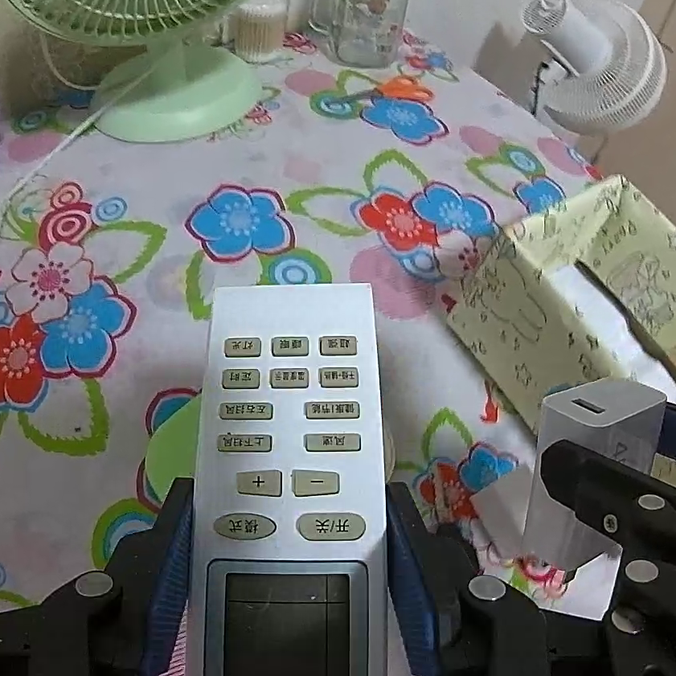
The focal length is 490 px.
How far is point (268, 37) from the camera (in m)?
0.46
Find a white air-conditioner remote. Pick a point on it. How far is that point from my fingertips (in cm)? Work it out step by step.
Where the fingertips would meet: at (284, 492), depth ≈ 13.1 cm
White air-conditioner remote: at (287, 612), depth ≈ 9.5 cm
Forward = object depth − fingertip depth = 9.5 − 13.1 = -3.6 cm
Right of the fingertips ≈ 0.1 cm
Down from the fingertips ≈ 1.8 cm
Total distance = √(forward² + right² + down²) = √((-3.6)² + 0.1² + 1.8²) = 4.0 cm
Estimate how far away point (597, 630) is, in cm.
6.4
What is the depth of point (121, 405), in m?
0.29
